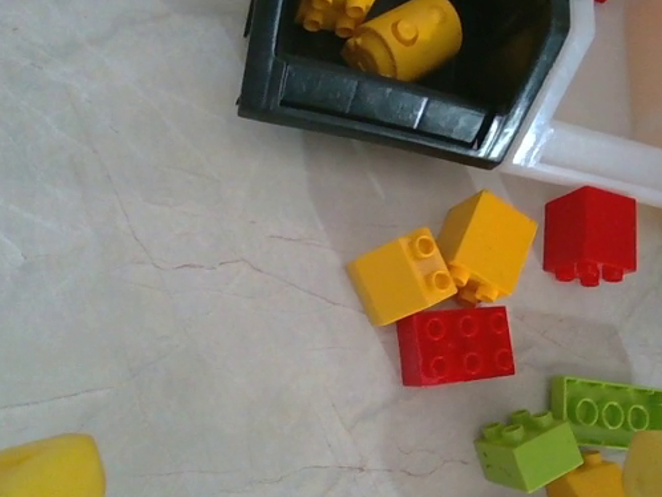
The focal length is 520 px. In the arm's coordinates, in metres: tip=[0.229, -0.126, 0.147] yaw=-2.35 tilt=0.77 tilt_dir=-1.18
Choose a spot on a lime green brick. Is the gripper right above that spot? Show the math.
Lime green brick: at (529, 451)
Going straight down, the gripper lands at: (245, 423)
Offset right in the image ≈ 0.112 m
Offset up in the image ≈ -0.013 m
Image right, in the arm's axes = (cos(yaw), sin(yaw)) = (cos(-2.35), sin(-2.35)) = (-0.703, -0.711)
Image up, in the arm's axes = (-sin(yaw), cos(yaw)) = (0.711, -0.703)
Move = offset right × image right + offset up × image up = 0.112 × (-0.703, -0.711) + (-0.013) × (0.711, -0.703) = (-0.088, -0.070) m
Target = tip + move = (0.229, -0.126) + (-0.088, -0.070) = (0.141, -0.196) m
Length of the move = √((-0.088)² + (-0.070)²) = 0.112 m
Lined up (within 0.02 m)? 0.112 ≥ 0.02, so no
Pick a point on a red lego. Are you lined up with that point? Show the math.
Red lego: at (461, 344)
Going straight down, the gripper lands at: (245, 423)
Offset right in the image ≈ 0.089 m
Offset up in the image ≈ 0.032 m
Image right, in the arm's axes = (cos(yaw), sin(yaw)) = (cos(-2.35), sin(-2.35)) = (-0.703, -0.711)
Image up, in the arm's axes = (-sin(yaw), cos(yaw)) = (0.711, -0.703)
Move = offset right × image right + offset up × image up = 0.089 × (-0.703, -0.711) + 0.032 × (0.711, -0.703) = (-0.040, -0.086) m
Target = tip + move = (0.229, -0.126) + (-0.040, -0.086) = (0.189, -0.212) m
Length of the move = √((-0.040)² + (-0.086)²) = 0.095 m
Lined up (within 0.02 m)? 0.095 ≥ 0.02, so no
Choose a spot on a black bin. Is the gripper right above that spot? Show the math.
Black bin: at (461, 114)
Going straight down, the gripper lands at: (245, 423)
Offset right in the image ≈ 0.081 m
Offset up in the image ≈ 0.129 m
Image right, in the arm's axes = (cos(yaw), sin(yaw)) = (cos(-2.35), sin(-2.35)) = (-0.703, -0.711)
Image up, in the arm's axes = (-sin(yaw), cos(yaw)) = (0.711, -0.703)
Move = offset right × image right + offset up × image up = 0.081 × (-0.703, -0.711) + 0.129 × (0.711, -0.703) = (0.035, -0.148) m
Target = tip + move = (0.229, -0.126) + (0.035, -0.148) = (0.264, -0.274) m
Length of the move = √(0.035² + (-0.148)²) = 0.152 m
Lined up (within 0.02 m)? 0.152 ≥ 0.02, so no
